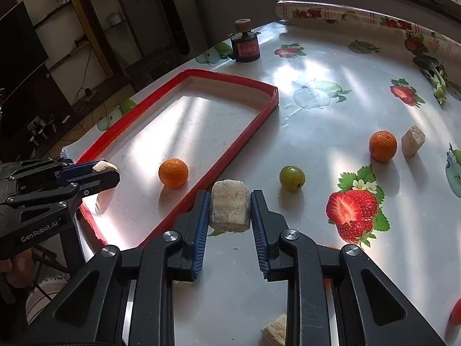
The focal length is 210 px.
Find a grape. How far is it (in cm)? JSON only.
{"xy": [291, 176], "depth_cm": 19.6}
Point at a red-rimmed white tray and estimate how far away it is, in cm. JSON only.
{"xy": [203, 115], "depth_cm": 32.0}
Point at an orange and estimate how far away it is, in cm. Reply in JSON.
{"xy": [173, 171], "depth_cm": 22.4}
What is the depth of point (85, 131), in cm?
147.2
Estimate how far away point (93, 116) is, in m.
1.483
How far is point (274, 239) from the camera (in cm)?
7.4
